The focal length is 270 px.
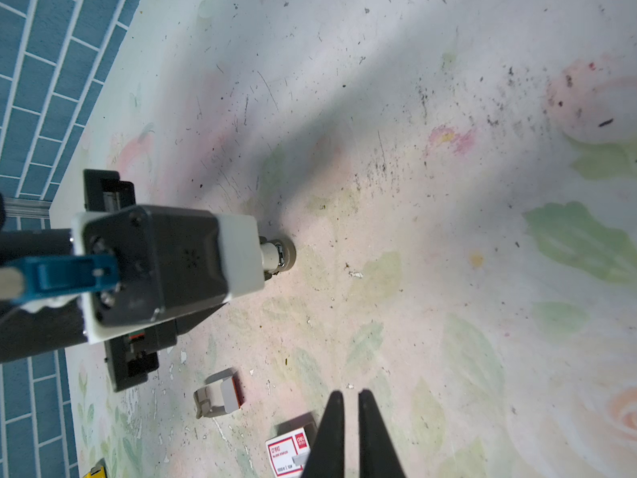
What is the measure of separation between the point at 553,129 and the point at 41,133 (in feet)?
2.82

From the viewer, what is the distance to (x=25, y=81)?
1.757 ft

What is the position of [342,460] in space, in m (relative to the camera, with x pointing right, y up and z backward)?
(0.006, -0.051, -0.065)

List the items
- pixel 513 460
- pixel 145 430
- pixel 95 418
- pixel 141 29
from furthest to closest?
pixel 95 418
pixel 141 29
pixel 145 430
pixel 513 460

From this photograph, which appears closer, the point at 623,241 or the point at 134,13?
the point at 623,241

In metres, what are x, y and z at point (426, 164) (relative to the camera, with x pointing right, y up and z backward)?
(0.069, 0.044, -0.168)

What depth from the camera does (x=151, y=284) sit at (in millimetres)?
122

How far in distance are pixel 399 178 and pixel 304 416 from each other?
0.634ft

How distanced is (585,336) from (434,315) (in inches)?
2.83

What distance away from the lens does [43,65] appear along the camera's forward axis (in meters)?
0.52

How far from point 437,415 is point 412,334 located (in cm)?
4.7

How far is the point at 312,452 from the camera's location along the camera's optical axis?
0.07m

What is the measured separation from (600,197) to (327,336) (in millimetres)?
182

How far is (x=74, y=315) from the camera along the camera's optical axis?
144 millimetres

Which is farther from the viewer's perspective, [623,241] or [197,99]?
[197,99]

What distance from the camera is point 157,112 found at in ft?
1.32

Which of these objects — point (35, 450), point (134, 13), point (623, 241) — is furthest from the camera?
point (35, 450)

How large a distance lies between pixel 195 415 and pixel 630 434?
0.38m

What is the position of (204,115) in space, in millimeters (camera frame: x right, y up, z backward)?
(-128, 130, -330)

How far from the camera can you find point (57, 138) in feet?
2.14

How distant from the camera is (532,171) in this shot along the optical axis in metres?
0.13

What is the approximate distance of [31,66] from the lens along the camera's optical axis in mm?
518

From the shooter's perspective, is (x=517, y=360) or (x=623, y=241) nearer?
(x=623, y=241)
